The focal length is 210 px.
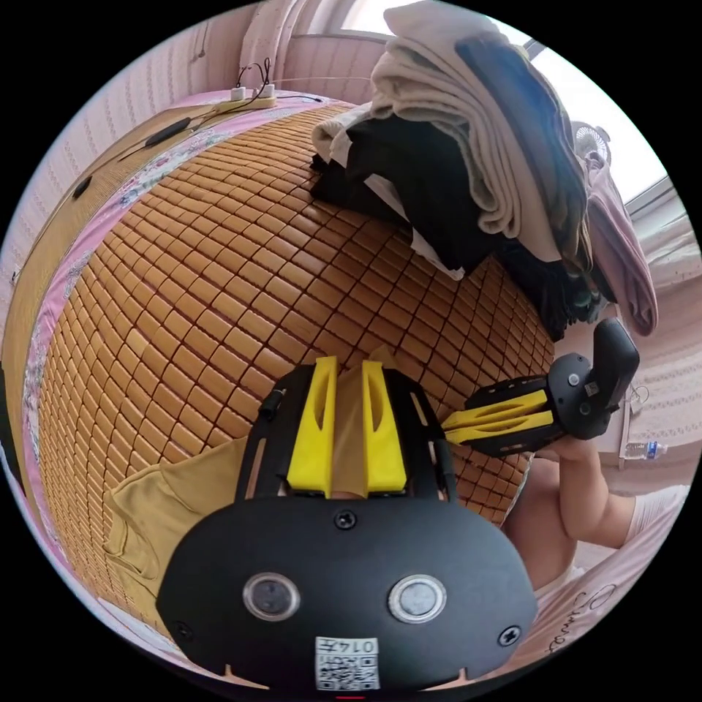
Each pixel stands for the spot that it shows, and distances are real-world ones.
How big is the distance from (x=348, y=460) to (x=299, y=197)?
34.4 centimetres

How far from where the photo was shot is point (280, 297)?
20.9 centimetres

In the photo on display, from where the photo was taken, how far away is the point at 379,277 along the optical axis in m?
0.24

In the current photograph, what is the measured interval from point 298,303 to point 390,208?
0.18m

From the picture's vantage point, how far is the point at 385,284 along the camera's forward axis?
0.793ft

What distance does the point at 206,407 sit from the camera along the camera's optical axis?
0.17 m

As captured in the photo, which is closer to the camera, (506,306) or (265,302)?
(265,302)

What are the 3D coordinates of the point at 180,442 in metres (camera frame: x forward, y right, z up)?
(0.157, -0.183, -0.086)

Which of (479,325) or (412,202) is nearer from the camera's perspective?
(412,202)

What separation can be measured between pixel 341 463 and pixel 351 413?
5.2cm

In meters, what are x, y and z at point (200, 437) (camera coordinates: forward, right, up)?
(0.165, -0.158, -0.080)

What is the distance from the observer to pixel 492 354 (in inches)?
10.48

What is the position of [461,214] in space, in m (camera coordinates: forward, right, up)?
(0.181, 0.120, 0.164)

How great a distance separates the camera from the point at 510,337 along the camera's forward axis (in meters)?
0.28

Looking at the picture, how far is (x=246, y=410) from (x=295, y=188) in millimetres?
311

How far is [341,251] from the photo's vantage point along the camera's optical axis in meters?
0.24

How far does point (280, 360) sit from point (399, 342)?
0.13m

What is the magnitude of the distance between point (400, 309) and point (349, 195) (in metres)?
0.17

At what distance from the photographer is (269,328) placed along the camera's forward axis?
20.1cm

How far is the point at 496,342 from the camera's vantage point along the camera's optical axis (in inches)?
10.70
